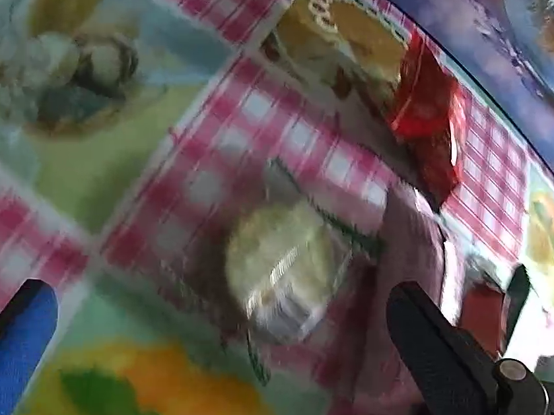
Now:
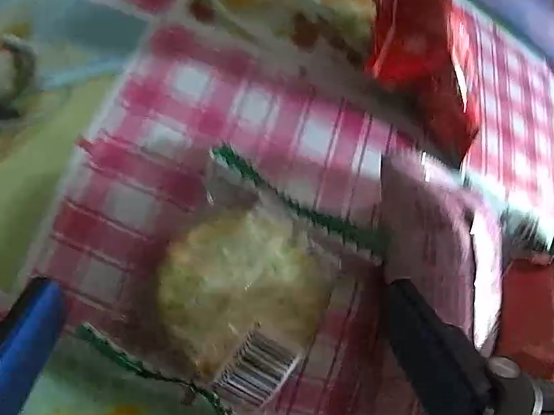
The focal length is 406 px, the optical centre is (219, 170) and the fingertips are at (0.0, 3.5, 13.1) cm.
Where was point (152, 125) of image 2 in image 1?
[226, 130]
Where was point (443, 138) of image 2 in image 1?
[431, 186]
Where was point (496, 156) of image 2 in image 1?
[470, 209]
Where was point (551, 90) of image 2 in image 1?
[526, 166]
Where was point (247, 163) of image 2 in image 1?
[291, 174]
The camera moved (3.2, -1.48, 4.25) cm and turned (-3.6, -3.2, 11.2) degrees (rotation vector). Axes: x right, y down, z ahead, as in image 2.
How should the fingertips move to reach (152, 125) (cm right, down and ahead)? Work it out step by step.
Match in image 1: (226, 130)
Lens distortion: small
Without the rotation = (226, 130) rotated by (3.6, 3.2, -11.2) degrees = (238, 101)
Disparity in x = 238 − 152 = 86 px
Pixels from centre = 238 − 219 = 19 px
Depth = (focal length × move right − pixels from centre × move ahead) ÷ disparity = (406 × 3.2 − 19 × 4.25) ÷ 86 = (1299.2 − 80.75) ÷ 86 = 1218.45 ÷ 86 = 14.2 cm
Right of the camera = (x − centre x) × depth ÷ focal length = (152 − 219) × 14.2 ÷ 406 = -2.3 cm
Down from the camera = (y − centre y) × depth ÷ focal length = (125 − 170) × 14.2 ÷ 406 = -1.6 cm
Offset = (right, down, depth) − fingertips = (-2.3, -1.6, 14.2) − (0.0, 3.5, 13.1) = (-2.3, -5.1, 1.1) cm
Between the fingers? no
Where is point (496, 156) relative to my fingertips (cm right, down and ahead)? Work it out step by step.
Match in image 1: (470, 209)
Lens distortion: significant, but it mostly cancels in the depth
Without the rotation = (470, 209) rotated by (3.6, 3.2, -11.2) degrees = (503, 131)
Disparity in y = 131 − 156 = -25 px
Pixels from centre = 131 − 170 = -39 px
Depth = (focal length × move down − pixels from centre × move ahead) ÷ disparity = (406 × (-1.48) − (-39) × 4.25) ÷ (-25) = (-600.88 − (-165.75)) ÷ (-25) = -435.13 ÷ (-25) = 17.4 cm
Right of the camera ≈ 14.3 cm
Down from the camera ≈ -0.7 cm
Offset = (right, down, depth) − fingertips = (14.3, -0.7, 17.4) − (0.0, 3.5, 13.1) = (14.3, -4.2, 4.3) cm
Between the fingers? no
